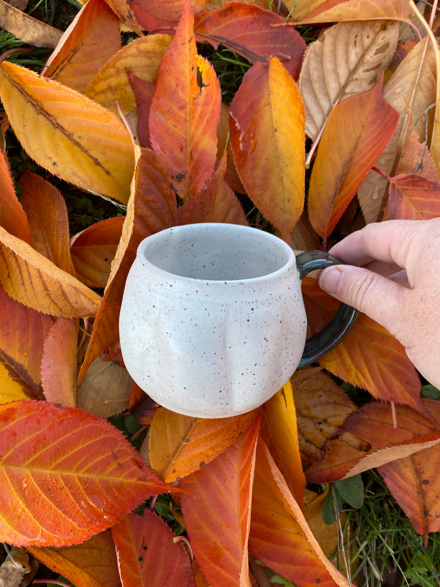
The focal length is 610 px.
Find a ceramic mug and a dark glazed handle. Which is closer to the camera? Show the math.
Ceramic mug: pixel (219, 318), depth ≈ 28.0 cm
Dark glazed handle: pixel (336, 321), depth ≈ 34.7 cm
Compare the depths: 28.0 < 34.7
Closer: ceramic mug
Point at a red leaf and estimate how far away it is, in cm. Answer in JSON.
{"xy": [347, 154], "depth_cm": 36.1}
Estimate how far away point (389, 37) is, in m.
0.38
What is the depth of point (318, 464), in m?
0.37
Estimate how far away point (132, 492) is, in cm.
31.4
